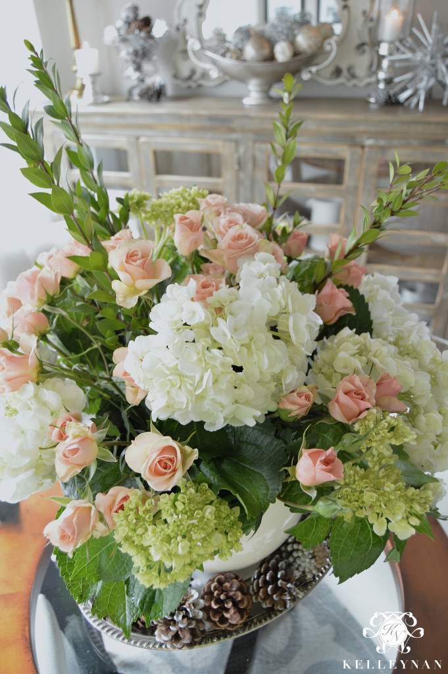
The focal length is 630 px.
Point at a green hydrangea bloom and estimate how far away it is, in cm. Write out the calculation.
Pixel: (383, 479)
Opposite edges: (372, 409), (398, 537)
Size in pixels = √((398 − 372)² + (537 − 409)²) = 131 px
Physical size ≈ 10.2 cm
Depth = focal length × physical size / size in pixels = 630 × 10.2 / 131 = 49.1 cm
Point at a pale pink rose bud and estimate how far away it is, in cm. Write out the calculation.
Pixel: (160, 459)
Opposite edges: (126, 449), (188, 468)
Size in pixels = √((188 − 126)² + (468 − 449)²) = 65 px
Physical size ≈ 5.0 cm
Depth = focal length × physical size / size in pixels = 630 × 5.0 / 65 = 48.5 cm
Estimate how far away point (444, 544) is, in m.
0.76
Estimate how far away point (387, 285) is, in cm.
69.2
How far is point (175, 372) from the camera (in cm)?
49.8
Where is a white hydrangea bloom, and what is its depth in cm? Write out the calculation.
Pixel: (225, 348)
Opposite edges: (147, 390), (314, 301)
Size in pixels = √((314 − 147)² + (390 − 301)²) = 189 px
Physical size ≈ 15.2 cm
Depth = focal length × physical size / size in pixels = 630 × 15.2 / 189 = 50.7 cm
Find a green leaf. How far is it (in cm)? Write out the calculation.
Pixel: (250, 466)
Opposite edges: (246, 511), (258, 424)
Size in pixels = √((258 − 246)² + (511 − 424)²) = 88 px
Physical size ≈ 7.7 cm
Depth = focal length × physical size / size in pixels = 630 × 7.7 / 88 = 55.1 cm
